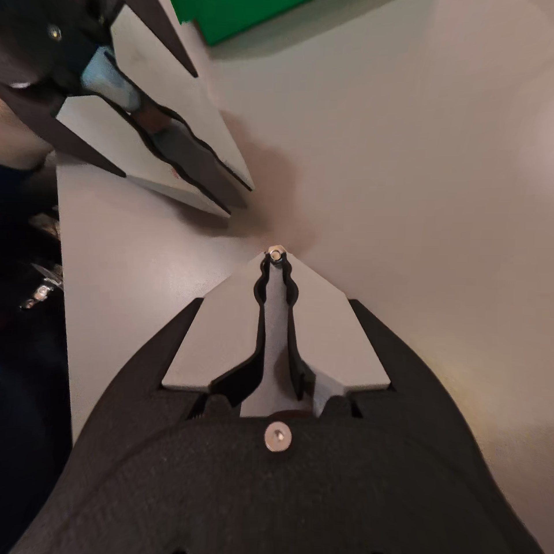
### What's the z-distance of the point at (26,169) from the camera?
The depth is 26.5cm.

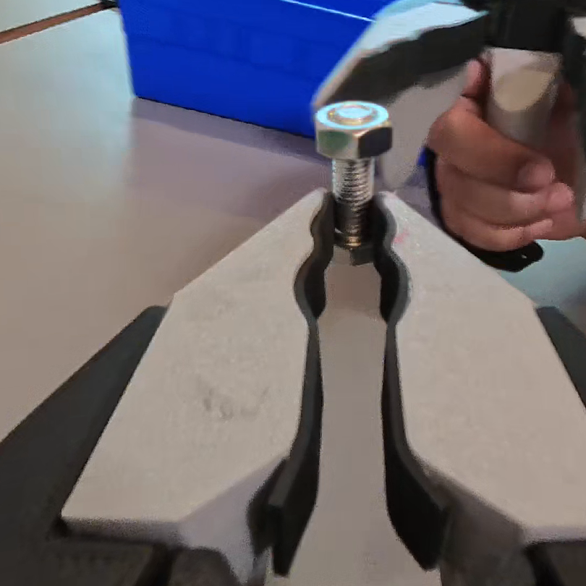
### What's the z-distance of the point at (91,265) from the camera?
The depth is 30.9cm.

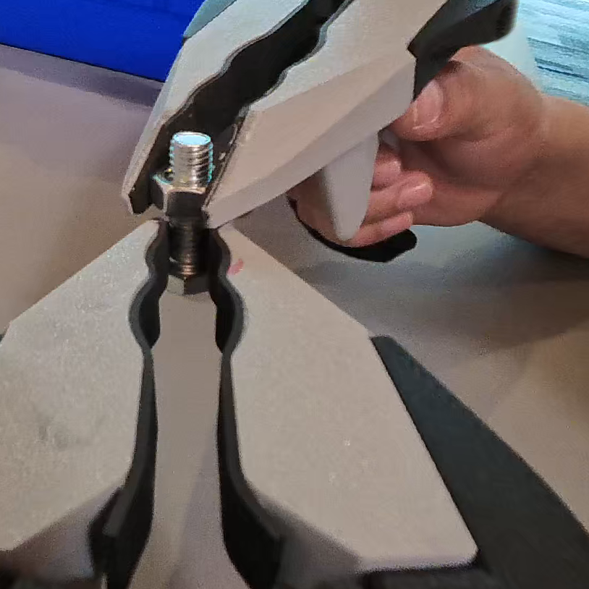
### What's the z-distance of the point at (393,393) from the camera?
The depth is 8.9cm.

